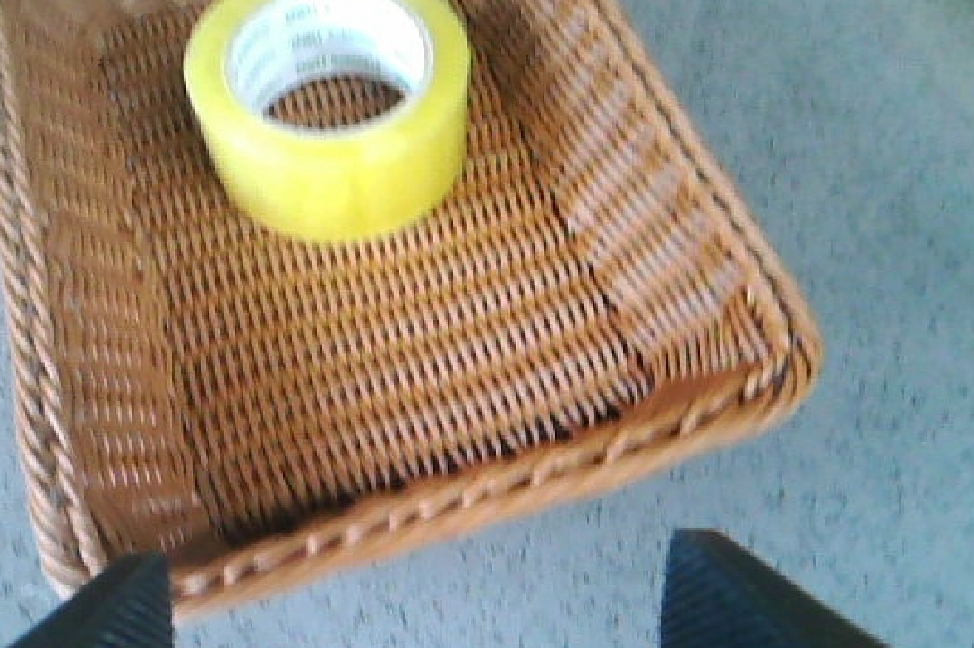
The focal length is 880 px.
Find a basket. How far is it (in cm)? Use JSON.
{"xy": [256, 405], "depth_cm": 32.5}
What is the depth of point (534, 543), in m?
0.311
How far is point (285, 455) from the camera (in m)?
0.315
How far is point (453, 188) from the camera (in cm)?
37.0
